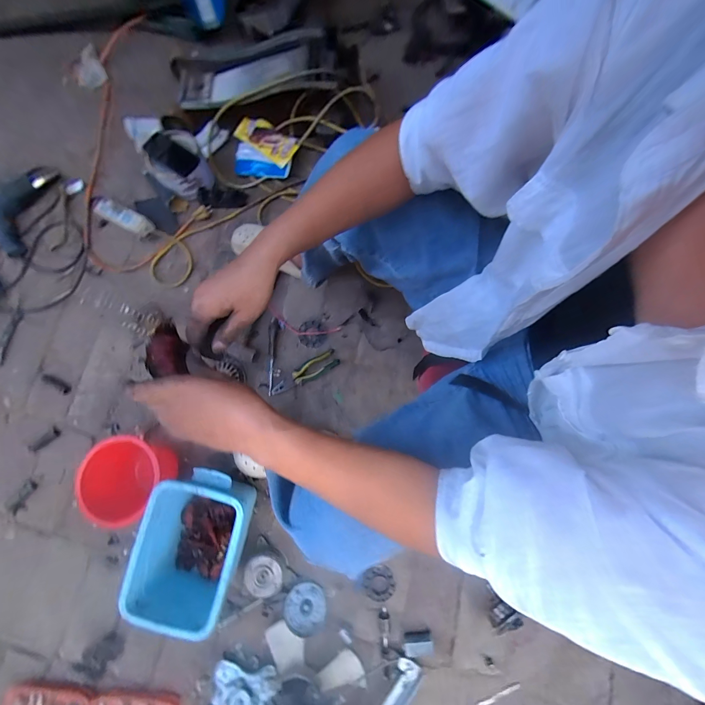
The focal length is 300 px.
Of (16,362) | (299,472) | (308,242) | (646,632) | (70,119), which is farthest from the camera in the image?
(70,119)

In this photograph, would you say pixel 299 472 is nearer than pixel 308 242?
Yes

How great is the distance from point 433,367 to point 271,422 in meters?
0.411

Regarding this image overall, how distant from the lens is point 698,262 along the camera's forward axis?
17.1 centimetres

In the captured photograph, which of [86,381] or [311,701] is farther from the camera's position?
[86,381]

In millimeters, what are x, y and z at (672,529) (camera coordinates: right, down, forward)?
(163, 90, 155)

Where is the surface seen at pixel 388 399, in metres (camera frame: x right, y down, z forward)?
(0.098, 0.128, 0.829)

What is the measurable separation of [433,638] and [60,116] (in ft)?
6.213

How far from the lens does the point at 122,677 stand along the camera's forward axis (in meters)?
0.685

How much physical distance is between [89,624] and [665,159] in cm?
118.1

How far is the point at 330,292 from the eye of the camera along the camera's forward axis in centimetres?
86.1

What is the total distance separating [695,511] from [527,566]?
107 mm

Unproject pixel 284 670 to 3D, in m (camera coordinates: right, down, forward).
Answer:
(-0.148, 0.694, 0.666)

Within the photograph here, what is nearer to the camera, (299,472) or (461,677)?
(299,472)

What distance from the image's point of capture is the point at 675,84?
0.162 meters

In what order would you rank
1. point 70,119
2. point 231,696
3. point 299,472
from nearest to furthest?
1. point 299,472
2. point 231,696
3. point 70,119

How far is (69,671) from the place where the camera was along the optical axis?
2.235ft

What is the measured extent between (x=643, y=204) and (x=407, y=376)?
0.681 metres

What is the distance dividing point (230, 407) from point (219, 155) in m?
1.015

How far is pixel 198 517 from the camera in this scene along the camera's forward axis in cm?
71.8

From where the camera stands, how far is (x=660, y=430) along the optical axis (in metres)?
0.178

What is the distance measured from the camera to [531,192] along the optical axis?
26.4cm

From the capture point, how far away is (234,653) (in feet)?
2.292
